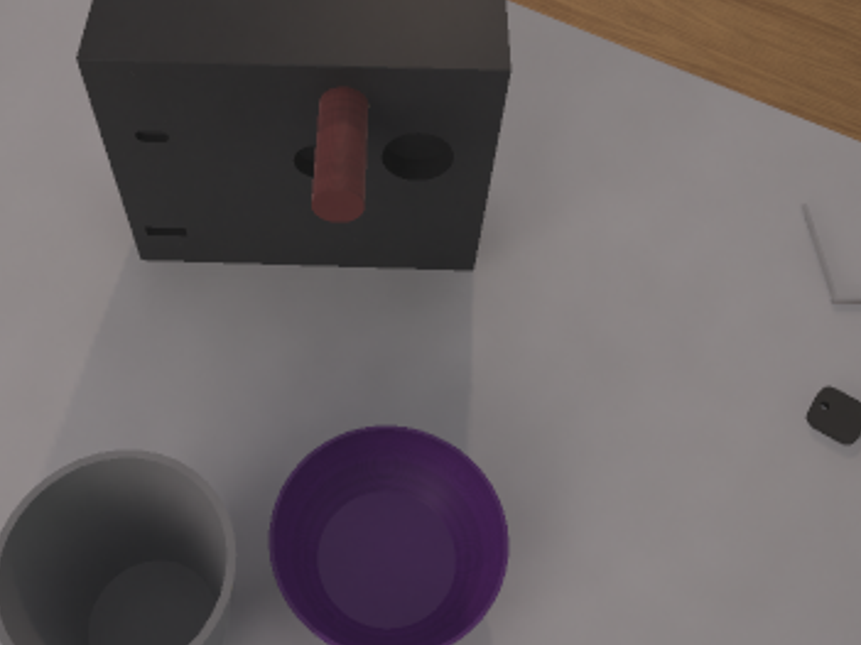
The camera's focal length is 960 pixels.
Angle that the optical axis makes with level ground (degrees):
59 degrees
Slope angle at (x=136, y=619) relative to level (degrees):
0 degrees
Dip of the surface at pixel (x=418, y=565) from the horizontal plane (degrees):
0 degrees
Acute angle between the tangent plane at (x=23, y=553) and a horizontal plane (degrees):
81 degrees
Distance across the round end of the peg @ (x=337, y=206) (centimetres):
2.0 centimetres
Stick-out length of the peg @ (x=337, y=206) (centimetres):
5.1 centimetres
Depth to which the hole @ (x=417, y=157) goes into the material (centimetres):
1.2 centimetres
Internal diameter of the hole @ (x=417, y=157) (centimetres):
3.0 centimetres
